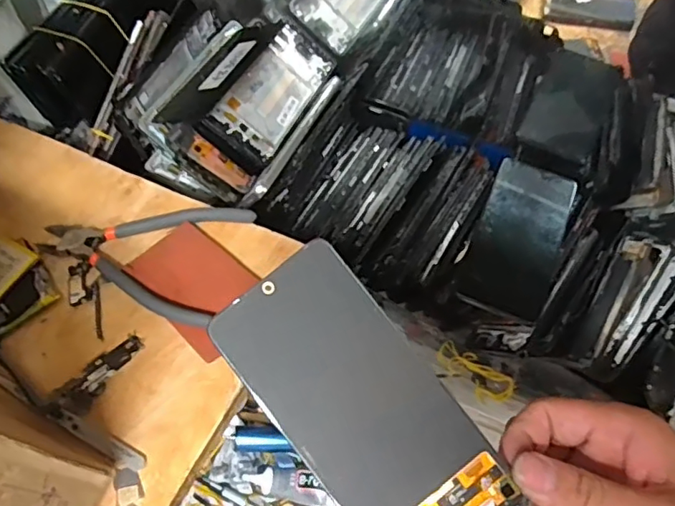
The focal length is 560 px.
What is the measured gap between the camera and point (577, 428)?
277 millimetres

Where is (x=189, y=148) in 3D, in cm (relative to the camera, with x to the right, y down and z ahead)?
(-12.6, -8.9, 47.8)

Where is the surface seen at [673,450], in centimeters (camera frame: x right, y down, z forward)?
(15.3, 9.0, 25.7)

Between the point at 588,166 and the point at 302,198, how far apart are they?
29.1 cm

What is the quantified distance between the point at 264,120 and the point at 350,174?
105 millimetres

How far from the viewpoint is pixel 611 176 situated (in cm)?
56.8

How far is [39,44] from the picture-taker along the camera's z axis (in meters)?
0.490

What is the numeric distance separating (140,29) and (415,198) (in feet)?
1.000

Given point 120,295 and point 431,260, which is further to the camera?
point 431,260

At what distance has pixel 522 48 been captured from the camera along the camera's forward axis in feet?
2.120

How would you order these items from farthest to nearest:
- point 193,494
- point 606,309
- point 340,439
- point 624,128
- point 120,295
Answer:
point 193,494 > point 624,128 > point 606,309 > point 120,295 > point 340,439

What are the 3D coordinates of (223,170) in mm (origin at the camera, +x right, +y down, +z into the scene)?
(-99, -71, 487)

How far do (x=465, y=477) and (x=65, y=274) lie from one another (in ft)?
0.976

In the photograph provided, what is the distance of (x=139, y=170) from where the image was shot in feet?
1.693

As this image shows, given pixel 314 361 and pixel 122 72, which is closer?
pixel 314 361

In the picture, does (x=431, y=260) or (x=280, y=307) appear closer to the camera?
(x=280, y=307)

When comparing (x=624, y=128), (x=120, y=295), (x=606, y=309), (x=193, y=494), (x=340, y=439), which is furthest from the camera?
(x=193, y=494)

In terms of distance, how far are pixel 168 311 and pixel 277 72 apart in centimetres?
27.4

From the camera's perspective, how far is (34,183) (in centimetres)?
43.4

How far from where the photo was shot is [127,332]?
0.372 m

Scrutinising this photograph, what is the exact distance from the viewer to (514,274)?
50.1 cm

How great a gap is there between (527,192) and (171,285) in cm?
42.0

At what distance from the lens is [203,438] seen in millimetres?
338
